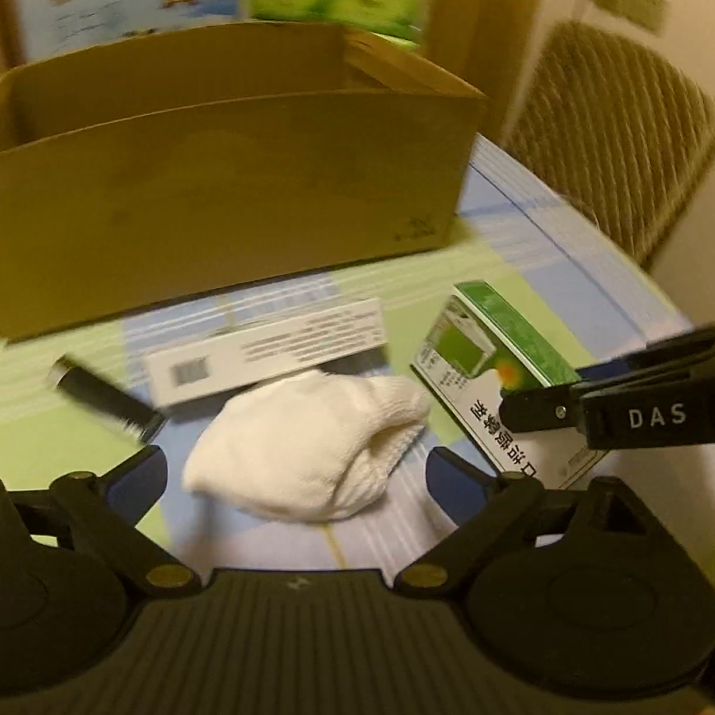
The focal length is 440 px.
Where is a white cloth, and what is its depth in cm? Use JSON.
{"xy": [310, 444], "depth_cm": 16.8}
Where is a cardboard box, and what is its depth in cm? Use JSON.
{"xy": [116, 178], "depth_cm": 19.2}
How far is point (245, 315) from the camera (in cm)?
27.4
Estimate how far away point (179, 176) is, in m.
0.205
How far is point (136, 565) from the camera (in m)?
0.062
